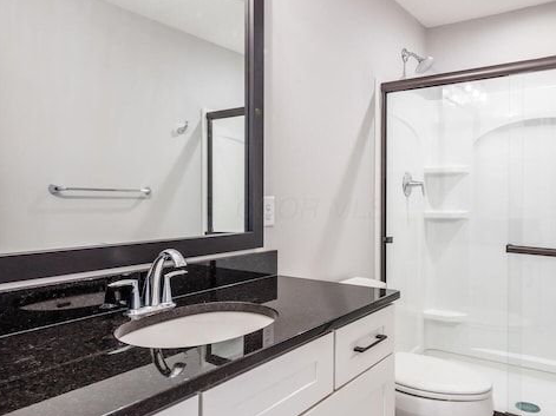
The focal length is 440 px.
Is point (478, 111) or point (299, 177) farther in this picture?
point (478, 111)

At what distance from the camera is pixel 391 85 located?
96.5 inches

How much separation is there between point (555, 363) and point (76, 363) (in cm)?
241

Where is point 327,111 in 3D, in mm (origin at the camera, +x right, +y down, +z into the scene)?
(238, -460, 2083)

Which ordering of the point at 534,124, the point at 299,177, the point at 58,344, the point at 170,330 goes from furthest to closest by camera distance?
the point at 534,124 → the point at 299,177 → the point at 170,330 → the point at 58,344

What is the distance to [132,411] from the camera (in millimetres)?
652

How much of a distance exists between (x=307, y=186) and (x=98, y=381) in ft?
4.39

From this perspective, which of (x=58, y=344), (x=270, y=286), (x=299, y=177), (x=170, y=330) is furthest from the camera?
(x=299, y=177)

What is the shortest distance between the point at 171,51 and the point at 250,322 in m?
0.86

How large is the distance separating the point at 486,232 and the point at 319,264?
102 cm

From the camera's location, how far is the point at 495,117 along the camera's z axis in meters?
2.28

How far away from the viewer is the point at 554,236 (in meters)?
2.28

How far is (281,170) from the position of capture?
1802 millimetres

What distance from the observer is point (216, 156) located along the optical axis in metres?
1.55

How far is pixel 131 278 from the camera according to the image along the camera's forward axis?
48.6 inches

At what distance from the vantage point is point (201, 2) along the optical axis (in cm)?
149

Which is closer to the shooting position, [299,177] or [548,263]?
[299,177]

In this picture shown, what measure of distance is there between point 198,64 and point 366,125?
1.19m

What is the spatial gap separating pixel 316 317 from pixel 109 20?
3.18ft

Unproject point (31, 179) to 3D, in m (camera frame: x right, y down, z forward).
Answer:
(-0.58, -0.07, 1.08)

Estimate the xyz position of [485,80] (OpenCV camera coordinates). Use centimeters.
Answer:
(109, -67, 223)

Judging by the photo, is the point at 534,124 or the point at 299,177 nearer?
the point at 299,177

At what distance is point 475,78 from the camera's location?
7.30ft
